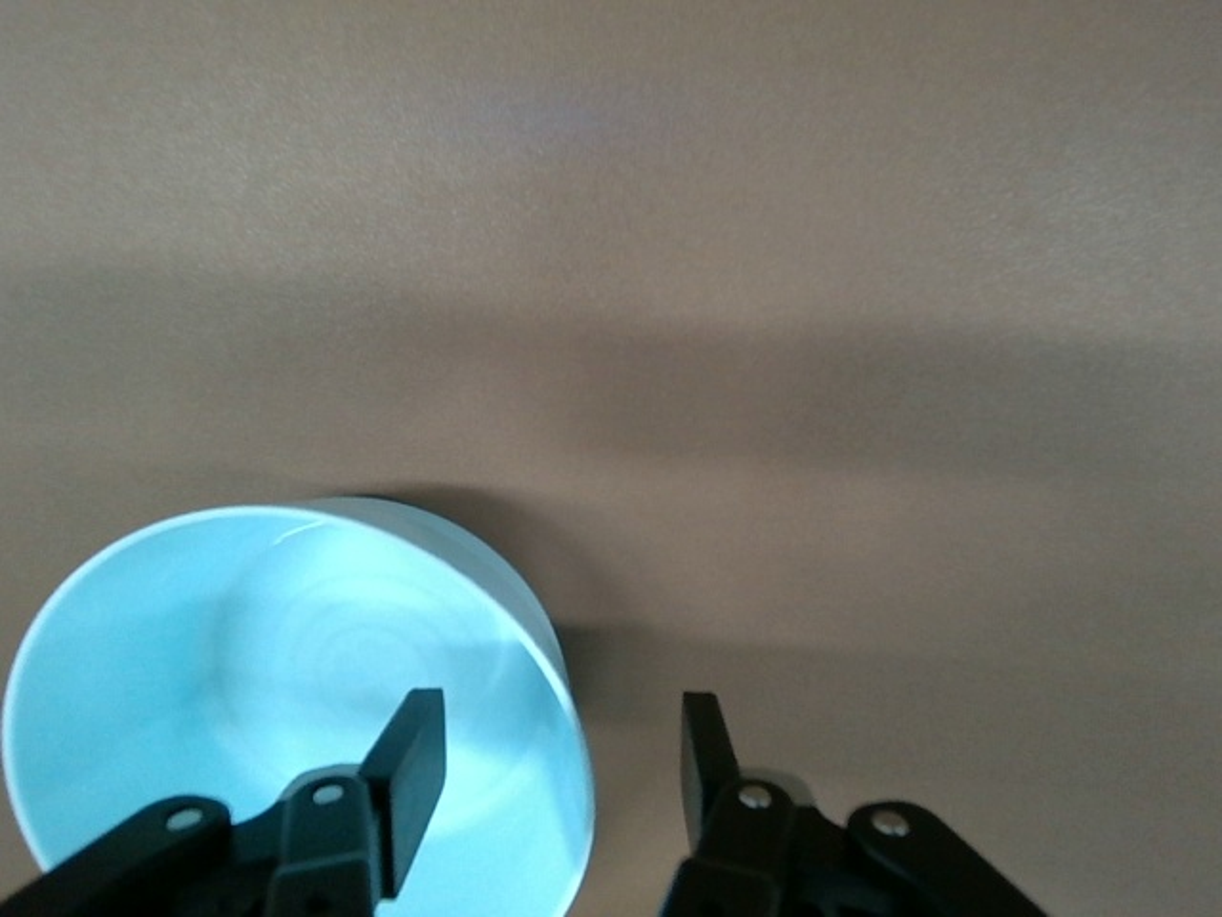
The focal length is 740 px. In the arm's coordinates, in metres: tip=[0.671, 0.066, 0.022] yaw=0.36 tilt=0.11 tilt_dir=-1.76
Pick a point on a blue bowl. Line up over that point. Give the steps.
Blue bowl: at (249, 669)
Going straight down, the gripper lands at: (569, 721)
Error right in the picture: about -0.083 m
Error up in the picture: about 0.003 m
Picture right, in the arm's axes = (cos(yaw), sin(yaw)) = (cos(0.36), sin(0.36)) = (0.936, 0.352)
Picture up, in the arm's axes = (-sin(yaw), cos(yaw)) = (-0.352, 0.936)
Move = error right * picture right + error up * picture up = -0.083 * (0.936, 0.352) + 0.003 * (-0.352, 0.936) = (-0.079, -0.026) m
New position = tip + move = (0.671, 0.066) + (-0.079, -0.026) = (0.592, 0.040) m
Distance to move = sqrt((-0.079)^2 + (-0.026)^2) = 0.083 m
Lined up to begin with (within 0.02 m)? 0.083 >= 0.02, so no
